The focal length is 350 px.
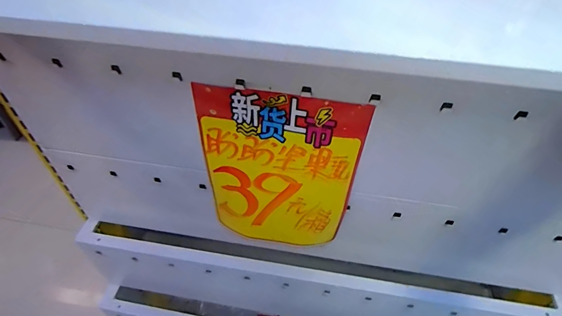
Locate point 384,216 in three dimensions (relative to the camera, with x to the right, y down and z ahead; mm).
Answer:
(152, 86, 518)

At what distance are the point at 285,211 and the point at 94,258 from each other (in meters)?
0.464

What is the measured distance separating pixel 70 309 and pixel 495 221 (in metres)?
2.259

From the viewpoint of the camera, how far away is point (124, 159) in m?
0.594

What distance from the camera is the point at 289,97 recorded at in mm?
393

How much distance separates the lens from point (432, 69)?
0.263m

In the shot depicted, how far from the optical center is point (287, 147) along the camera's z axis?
0.440 meters

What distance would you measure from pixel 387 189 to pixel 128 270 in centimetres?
60.6

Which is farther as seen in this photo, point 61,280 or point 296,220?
point 61,280

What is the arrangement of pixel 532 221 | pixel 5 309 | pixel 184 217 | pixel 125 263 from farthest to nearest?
1. pixel 5 309
2. pixel 125 263
3. pixel 184 217
4. pixel 532 221

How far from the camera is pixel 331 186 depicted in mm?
474

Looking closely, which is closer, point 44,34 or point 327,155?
point 44,34

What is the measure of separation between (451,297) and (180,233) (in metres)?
0.502

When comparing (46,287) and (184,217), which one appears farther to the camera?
(46,287)

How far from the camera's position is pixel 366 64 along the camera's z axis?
0.893ft

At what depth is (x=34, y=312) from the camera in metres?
1.900

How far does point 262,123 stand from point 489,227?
0.355m

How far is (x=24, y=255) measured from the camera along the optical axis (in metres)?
1.941

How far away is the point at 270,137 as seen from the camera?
17.16 inches

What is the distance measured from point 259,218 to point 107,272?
0.439 m

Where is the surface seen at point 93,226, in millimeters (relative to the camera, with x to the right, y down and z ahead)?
(-361, 132, 682)

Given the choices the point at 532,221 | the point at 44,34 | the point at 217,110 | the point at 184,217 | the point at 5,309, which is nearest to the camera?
the point at 44,34

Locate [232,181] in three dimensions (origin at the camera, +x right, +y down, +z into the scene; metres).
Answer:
(-0.071, 0.035, 0.518)
